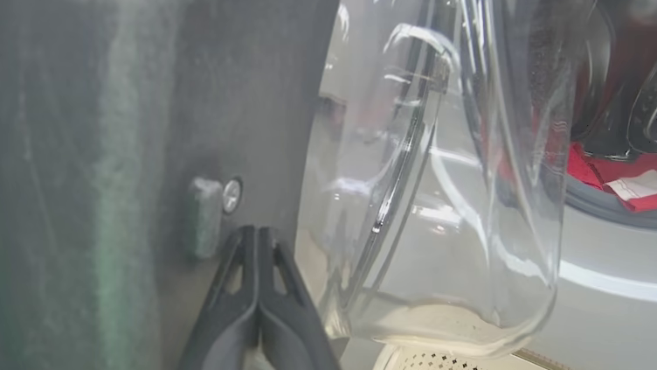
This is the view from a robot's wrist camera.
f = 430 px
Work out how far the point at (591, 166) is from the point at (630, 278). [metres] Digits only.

0.112

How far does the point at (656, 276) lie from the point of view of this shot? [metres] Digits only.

0.439

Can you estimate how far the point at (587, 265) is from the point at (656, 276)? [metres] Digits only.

0.053

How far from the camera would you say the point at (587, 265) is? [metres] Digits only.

0.463

